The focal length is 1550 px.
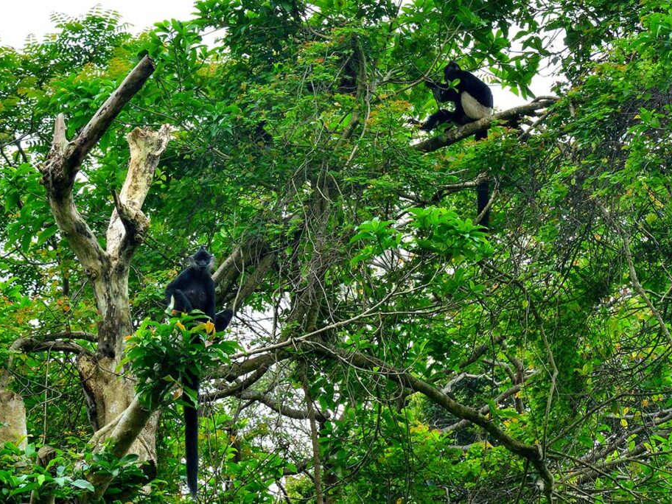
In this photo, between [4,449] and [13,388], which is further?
[13,388]

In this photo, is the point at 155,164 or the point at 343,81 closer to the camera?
the point at 155,164

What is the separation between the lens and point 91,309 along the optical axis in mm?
13115

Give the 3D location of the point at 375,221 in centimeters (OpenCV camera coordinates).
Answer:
(26, -21, 1042)

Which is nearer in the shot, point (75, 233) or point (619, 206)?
point (75, 233)

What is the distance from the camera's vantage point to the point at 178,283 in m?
13.2

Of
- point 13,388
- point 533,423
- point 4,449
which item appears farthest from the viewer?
point 533,423

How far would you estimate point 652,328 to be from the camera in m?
13.3

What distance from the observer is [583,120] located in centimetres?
1440

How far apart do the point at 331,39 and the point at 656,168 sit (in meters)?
4.14

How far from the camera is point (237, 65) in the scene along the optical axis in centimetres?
1750

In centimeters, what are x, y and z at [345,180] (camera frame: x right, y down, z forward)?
(9, -65, 1402)

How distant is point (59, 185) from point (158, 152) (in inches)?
62.1

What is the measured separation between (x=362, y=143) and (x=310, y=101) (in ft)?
2.16

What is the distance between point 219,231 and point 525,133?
138 inches

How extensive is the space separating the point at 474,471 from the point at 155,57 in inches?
201

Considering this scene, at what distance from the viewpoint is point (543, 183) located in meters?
15.4

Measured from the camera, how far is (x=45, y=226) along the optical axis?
12.9 metres

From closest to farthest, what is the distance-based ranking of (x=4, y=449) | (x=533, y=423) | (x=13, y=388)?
(x=4, y=449) < (x=13, y=388) < (x=533, y=423)

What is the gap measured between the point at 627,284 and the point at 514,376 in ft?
21.1

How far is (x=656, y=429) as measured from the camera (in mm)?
13393

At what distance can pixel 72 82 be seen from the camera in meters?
14.5

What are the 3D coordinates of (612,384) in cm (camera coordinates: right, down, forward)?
(249, 119, 1396)
